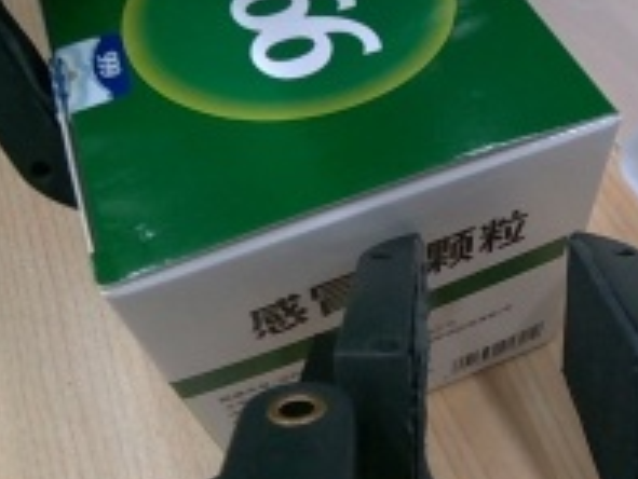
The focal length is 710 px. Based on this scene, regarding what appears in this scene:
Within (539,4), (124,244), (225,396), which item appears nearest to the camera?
(124,244)

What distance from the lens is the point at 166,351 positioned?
0.088m

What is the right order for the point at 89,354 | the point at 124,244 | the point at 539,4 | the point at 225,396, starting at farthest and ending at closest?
the point at 539,4 > the point at 89,354 > the point at 225,396 > the point at 124,244

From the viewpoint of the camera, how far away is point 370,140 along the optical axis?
0.098 meters

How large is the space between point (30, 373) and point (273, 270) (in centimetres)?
11.2

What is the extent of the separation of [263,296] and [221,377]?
0.017 m

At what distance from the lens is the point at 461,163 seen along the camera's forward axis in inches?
3.52

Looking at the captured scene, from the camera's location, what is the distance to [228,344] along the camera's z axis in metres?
0.091

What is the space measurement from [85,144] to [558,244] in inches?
2.70

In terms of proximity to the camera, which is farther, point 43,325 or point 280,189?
point 43,325

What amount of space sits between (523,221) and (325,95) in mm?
34

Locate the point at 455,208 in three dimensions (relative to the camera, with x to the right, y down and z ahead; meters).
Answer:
(0.017, -0.004, 0.088)

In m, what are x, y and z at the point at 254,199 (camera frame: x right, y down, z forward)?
(-0.007, -0.005, 0.081)

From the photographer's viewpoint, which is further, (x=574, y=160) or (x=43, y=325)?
(x=43, y=325)

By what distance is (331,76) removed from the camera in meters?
0.107

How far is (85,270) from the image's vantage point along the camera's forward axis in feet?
0.614

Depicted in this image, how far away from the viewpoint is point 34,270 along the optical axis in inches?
7.45

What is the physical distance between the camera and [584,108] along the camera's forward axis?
9.9cm

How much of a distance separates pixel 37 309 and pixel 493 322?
0.113 m

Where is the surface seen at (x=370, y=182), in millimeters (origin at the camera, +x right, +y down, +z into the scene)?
(6, -6, 81)

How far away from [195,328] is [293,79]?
42 mm

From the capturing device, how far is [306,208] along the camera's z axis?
79 millimetres
